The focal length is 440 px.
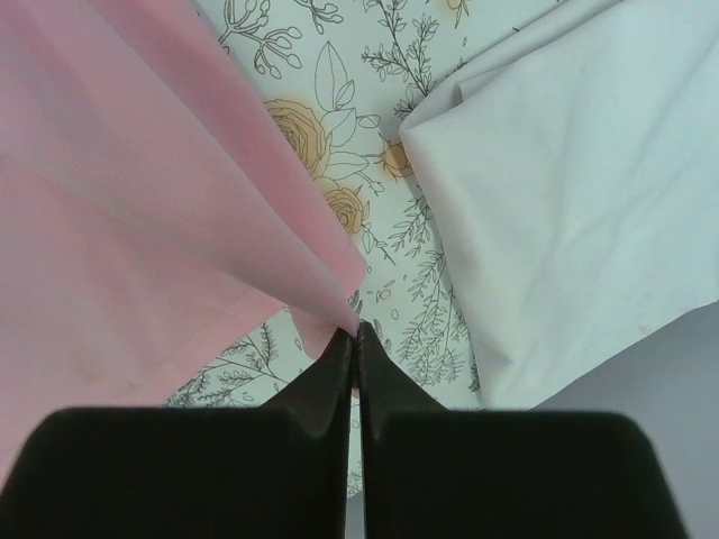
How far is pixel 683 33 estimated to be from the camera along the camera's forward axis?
0.658 ft

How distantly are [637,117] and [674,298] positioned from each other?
0.524 ft

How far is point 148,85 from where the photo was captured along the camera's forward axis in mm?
138

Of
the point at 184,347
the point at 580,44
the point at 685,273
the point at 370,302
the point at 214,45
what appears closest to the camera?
the point at 214,45

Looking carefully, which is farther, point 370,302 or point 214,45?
point 370,302

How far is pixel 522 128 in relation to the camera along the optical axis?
0.613 feet

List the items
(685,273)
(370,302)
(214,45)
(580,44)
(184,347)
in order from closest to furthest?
(214,45) → (580,44) → (184,347) → (370,302) → (685,273)

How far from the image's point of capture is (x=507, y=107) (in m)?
0.181

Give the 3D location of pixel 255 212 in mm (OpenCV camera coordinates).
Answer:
(-36, -21, 151)

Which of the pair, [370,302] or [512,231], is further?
[370,302]

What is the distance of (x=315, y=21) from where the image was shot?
0.164m

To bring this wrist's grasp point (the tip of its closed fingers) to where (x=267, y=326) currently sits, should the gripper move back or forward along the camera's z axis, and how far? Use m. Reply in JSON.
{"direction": "forward", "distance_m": 0.074}

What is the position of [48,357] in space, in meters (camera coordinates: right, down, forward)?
(-0.135, 0.036, 0.189)

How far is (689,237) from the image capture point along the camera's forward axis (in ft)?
0.928

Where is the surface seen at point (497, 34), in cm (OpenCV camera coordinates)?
(6.0, -10.5, 19.2)

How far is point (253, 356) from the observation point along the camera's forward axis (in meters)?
0.230

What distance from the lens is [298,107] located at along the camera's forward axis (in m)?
0.177

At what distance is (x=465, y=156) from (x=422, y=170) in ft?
0.059

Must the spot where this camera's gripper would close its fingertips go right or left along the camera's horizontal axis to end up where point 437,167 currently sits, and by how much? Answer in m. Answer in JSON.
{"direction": "right", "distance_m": 0.033}

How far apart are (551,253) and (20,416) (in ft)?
0.872

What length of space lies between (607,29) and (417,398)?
190 millimetres

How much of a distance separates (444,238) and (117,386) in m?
0.172

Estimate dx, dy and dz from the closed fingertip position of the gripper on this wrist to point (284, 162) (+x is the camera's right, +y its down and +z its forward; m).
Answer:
(-0.028, -0.063, 0.022)

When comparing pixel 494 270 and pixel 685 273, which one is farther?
pixel 685 273

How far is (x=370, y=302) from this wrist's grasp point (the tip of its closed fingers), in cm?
9.1

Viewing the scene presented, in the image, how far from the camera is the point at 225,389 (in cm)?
23.4

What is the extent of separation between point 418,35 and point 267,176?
8.5 centimetres
